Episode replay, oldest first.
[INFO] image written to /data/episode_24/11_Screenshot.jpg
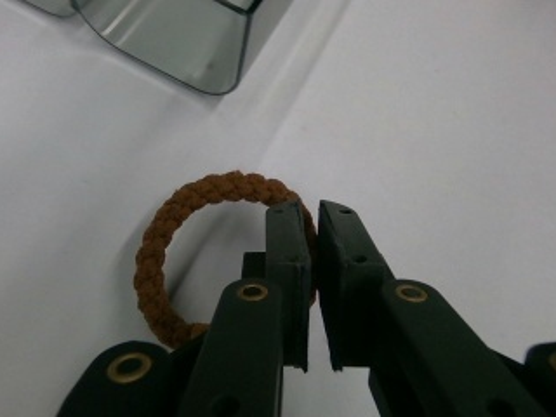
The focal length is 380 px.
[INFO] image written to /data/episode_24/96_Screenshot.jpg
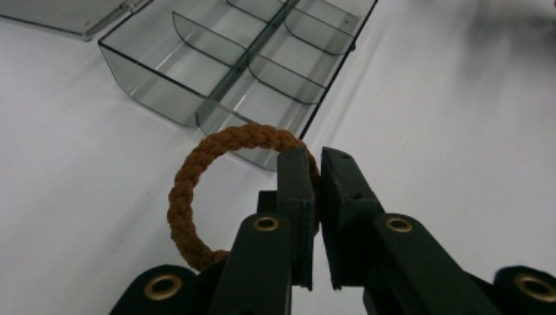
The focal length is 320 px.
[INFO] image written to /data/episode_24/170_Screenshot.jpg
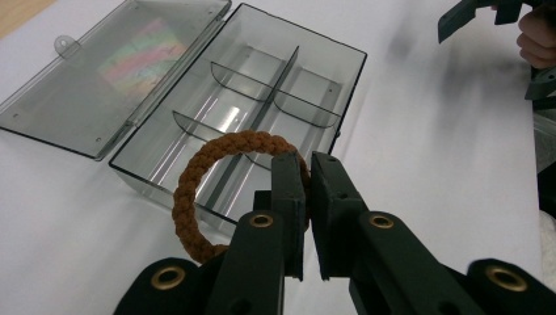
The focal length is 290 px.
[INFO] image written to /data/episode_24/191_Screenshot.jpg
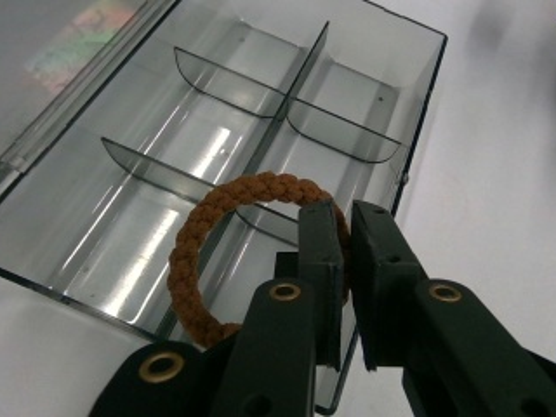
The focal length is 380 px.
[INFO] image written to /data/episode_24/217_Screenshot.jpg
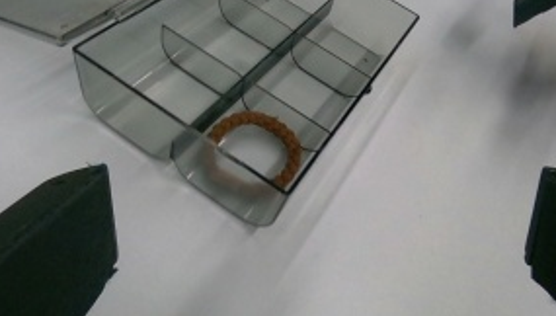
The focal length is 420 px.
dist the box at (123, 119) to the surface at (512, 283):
233mm
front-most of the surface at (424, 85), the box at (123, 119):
The box at (123, 119)
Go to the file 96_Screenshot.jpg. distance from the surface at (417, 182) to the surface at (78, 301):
214mm
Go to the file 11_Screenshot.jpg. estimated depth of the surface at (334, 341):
81mm
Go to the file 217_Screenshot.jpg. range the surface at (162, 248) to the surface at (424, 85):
226mm
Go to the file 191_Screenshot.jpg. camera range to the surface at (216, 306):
164mm
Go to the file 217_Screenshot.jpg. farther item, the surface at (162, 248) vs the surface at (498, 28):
The surface at (498, 28)
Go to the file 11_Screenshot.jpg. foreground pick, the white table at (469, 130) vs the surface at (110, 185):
The surface at (110, 185)
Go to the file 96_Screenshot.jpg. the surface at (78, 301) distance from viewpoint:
158mm
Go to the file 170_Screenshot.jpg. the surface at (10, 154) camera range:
209mm
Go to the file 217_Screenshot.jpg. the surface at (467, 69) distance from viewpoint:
344mm
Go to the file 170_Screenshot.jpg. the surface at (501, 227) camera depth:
241mm
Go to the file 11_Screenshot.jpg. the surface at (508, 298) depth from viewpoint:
143mm
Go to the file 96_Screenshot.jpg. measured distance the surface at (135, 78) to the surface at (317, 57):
140mm
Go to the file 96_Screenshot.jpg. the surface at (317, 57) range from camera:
255mm
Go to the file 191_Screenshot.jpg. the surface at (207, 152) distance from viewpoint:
193mm
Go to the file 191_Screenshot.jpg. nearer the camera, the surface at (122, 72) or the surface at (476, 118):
The surface at (122, 72)
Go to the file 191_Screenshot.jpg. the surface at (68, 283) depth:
162mm
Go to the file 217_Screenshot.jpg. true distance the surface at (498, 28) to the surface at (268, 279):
334mm
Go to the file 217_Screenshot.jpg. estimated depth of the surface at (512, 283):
241mm
